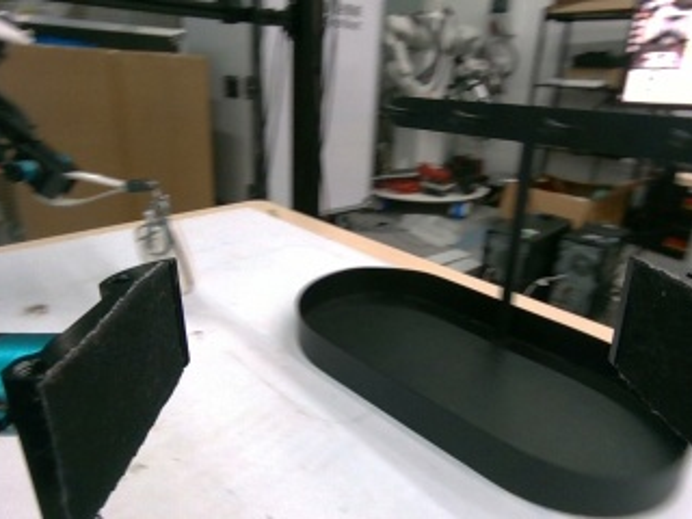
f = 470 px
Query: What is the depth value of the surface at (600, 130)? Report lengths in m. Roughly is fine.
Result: 0.29 meters.
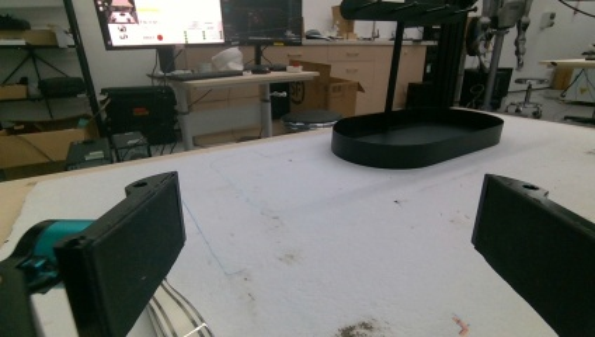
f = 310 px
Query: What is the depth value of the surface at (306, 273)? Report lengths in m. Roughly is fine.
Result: 0.20 meters.
